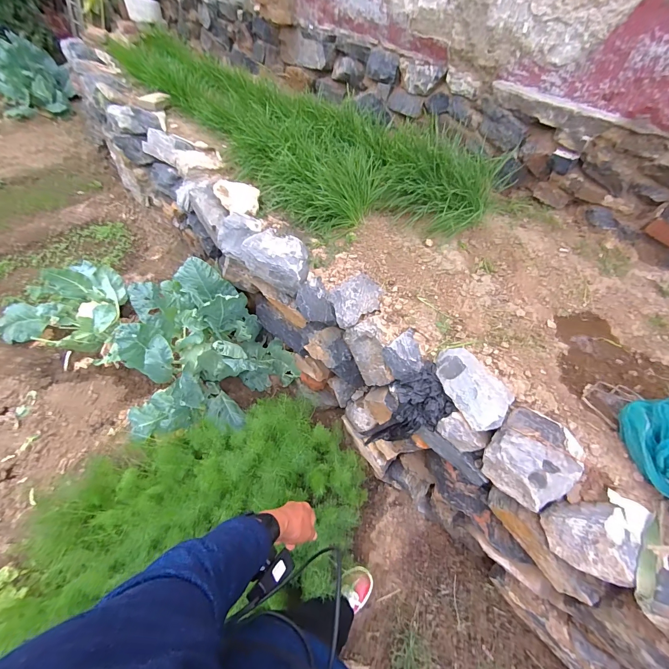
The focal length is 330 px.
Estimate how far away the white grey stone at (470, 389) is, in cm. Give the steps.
Endpoints: (443, 350), (500, 427)
Actual size ≈ 24.4 cm
Size in pixels = √((500 - 443)² + (427 - 350)²) = 96 px
Depth = focal length × actual size / size in pixels = 330 × 24.4 / 96 = 83.9 cm
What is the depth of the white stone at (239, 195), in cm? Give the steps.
Endpoints: (212, 189), (259, 197)
Actual size ≈ 18.8 cm
Size in pixels = √((259 - 212)² + (197 - 189)²) = 48 px
Depth = focal length × actual size / size in pixels = 330 × 18.8 / 48 = 129.2 cm
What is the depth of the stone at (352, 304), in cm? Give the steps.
Endpoints: (335, 317), (380, 288)
Actual size ≈ 17.3 cm
Size in pixels = √((380 - 335)² + (317 - 288)²) = 54 px
Depth = focal length × actual size / size in pixels = 330 × 17.3 / 54 = 105.7 cm
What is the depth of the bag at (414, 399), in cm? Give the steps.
Endpoints: (362, 435), (443, 388)
Actual size ≈ 26.7 cm
Size in pixels = √((443 - 362)² + (435 - 388)²) = 94 px
Depth = focal length × actual size / size in pixels = 330 × 26.7 / 94 = 93.7 cm
